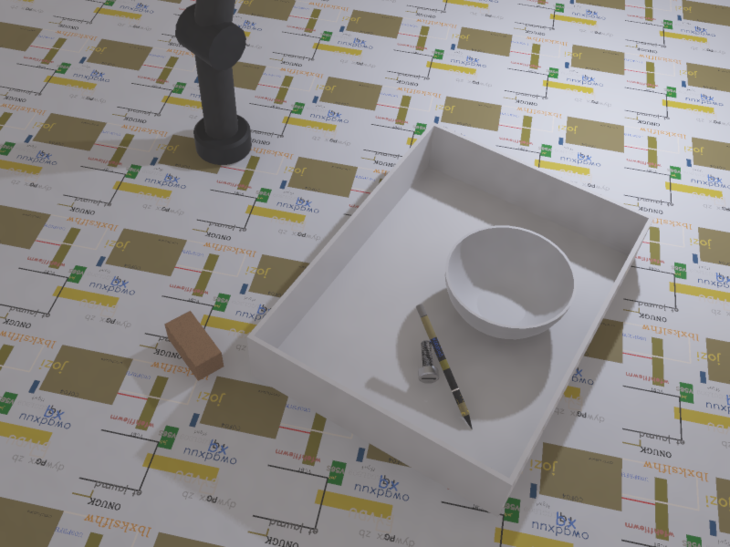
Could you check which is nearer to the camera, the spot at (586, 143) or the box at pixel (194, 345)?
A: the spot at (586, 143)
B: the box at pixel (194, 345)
B

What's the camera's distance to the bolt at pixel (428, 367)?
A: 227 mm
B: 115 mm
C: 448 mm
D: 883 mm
D

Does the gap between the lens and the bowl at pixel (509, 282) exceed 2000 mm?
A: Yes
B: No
B

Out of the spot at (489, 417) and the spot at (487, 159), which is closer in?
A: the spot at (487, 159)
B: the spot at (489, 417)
B

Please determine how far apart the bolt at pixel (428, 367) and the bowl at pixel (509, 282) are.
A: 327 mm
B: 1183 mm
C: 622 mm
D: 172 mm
D

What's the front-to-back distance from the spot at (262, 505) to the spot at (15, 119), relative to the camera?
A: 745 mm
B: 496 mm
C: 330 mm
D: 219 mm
C

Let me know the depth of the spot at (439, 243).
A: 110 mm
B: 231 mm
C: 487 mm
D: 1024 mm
D

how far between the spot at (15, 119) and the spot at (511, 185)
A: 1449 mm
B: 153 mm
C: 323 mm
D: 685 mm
D

